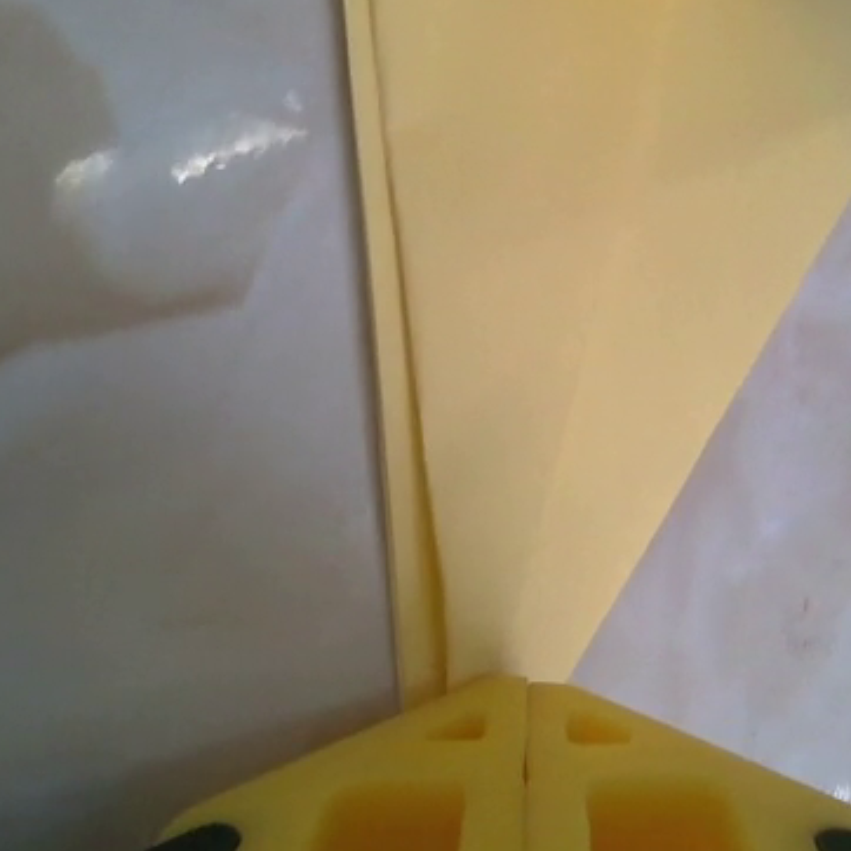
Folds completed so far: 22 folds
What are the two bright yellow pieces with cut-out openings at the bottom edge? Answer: They are the fingers of the gripper.
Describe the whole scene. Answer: A yellow gripper reaches in from the bottom, with its fingers closed together. Ahead of it, a pale yellow folded sheet narrows toward the fingertips. It lies over a shiny, greyish-white surface with light reflections.
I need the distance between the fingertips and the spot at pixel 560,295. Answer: Roughly 4.4 cm
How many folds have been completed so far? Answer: 22 folds have been completed so far.
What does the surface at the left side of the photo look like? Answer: It is greyish and glossy, with bright reflections and darker shadowy patches.
